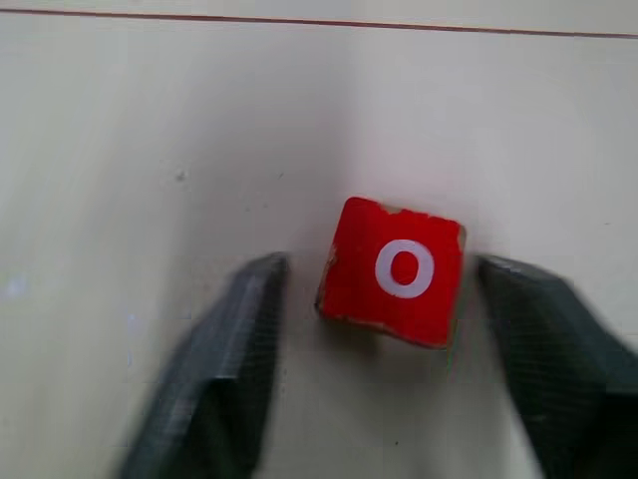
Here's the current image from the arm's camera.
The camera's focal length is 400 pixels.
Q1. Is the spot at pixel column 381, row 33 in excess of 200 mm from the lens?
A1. no

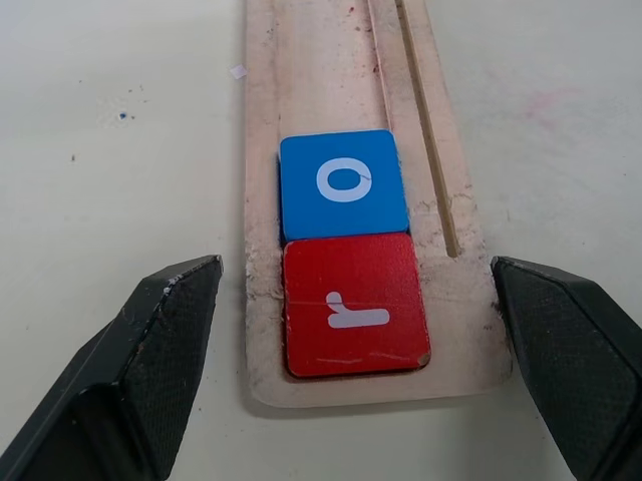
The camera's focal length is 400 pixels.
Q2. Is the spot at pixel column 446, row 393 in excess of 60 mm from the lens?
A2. yes

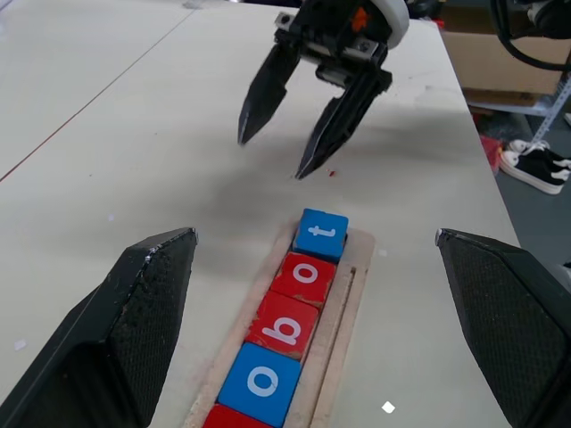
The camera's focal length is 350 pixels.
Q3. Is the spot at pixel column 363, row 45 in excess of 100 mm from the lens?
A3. yes

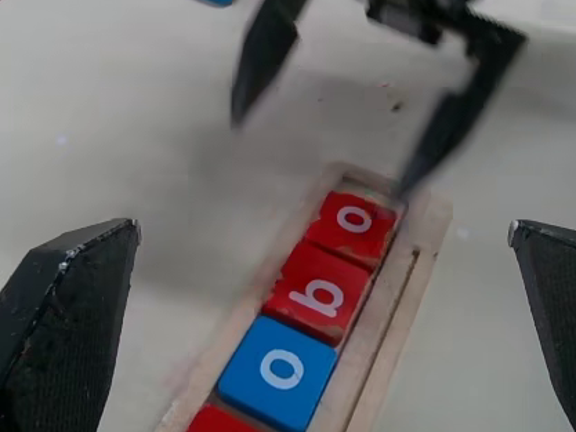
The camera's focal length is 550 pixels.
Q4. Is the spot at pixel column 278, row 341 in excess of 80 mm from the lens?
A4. yes

